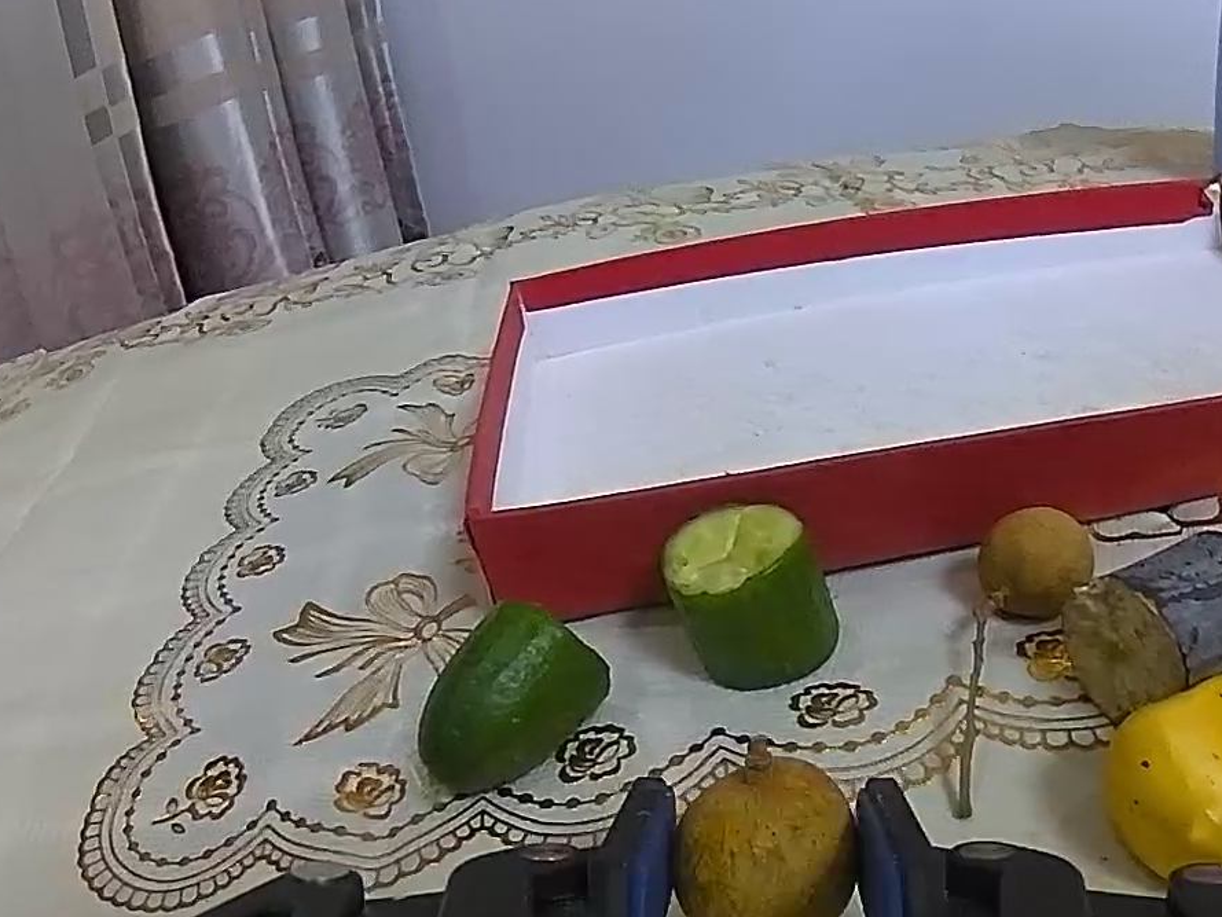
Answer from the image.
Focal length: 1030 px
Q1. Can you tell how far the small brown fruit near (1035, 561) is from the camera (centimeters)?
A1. around 23.2 cm

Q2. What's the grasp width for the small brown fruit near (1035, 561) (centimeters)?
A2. around 2.8 cm

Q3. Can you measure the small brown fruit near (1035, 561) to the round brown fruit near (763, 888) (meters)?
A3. around 0.127 m

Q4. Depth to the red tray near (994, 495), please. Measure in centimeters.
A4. around 25.5 cm

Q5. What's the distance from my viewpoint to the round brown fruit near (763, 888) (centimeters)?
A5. around 13.0 cm

